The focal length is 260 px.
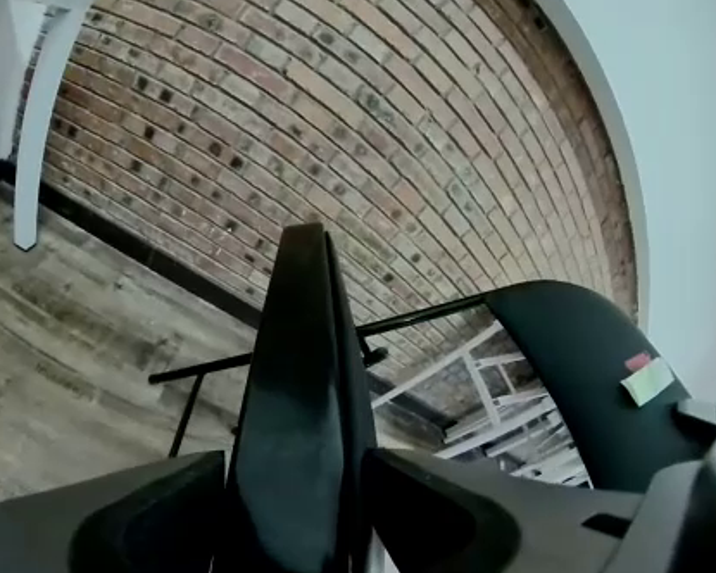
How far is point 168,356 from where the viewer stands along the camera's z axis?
1.945 feet

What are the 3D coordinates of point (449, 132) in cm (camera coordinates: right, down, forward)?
(26.3, -42.5, 69.3)

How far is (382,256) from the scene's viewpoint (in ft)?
2.848

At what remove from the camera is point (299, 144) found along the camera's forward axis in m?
0.651

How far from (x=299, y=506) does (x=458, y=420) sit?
5.825 ft

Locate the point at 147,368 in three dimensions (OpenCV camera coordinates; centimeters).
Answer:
(-54.6, 20.7, 52.1)

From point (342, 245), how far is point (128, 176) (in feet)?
2.306

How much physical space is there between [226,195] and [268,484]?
77.9cm

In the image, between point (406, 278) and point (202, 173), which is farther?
point (406, 278)

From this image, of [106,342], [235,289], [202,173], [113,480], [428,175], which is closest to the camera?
[113,480]

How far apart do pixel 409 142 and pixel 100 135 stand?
2.916 feet

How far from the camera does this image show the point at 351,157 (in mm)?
695

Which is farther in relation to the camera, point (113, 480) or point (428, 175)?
point (428, 175)

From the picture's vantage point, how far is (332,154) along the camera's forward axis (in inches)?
26.86

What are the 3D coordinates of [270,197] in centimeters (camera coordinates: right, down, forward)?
(-24.2, -26.1, 71.2)

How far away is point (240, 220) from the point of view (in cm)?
73.0

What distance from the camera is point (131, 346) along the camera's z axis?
20.66 inches

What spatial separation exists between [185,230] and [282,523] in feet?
2.844

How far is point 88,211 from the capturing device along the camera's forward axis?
0.588 m

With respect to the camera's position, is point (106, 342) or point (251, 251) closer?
point (106, 342)

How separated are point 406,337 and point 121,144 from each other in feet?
3.967

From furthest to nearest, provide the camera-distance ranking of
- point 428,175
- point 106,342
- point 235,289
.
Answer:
point 235,289, point 428,175, point 106,342

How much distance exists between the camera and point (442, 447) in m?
1.417
